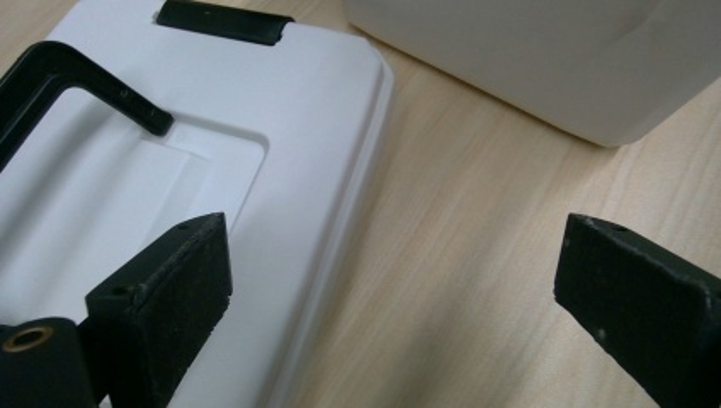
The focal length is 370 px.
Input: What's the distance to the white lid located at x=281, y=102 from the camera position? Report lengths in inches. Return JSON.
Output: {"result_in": 6.3}
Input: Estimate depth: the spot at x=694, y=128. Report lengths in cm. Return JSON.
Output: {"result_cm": 17.1}
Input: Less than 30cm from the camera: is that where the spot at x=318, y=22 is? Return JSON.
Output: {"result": true}
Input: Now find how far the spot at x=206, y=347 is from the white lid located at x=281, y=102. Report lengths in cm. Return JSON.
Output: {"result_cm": 10.1}
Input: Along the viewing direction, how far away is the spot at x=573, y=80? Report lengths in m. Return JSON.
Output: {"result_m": 0.141}
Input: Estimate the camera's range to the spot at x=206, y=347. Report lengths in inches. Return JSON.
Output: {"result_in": 5.0}
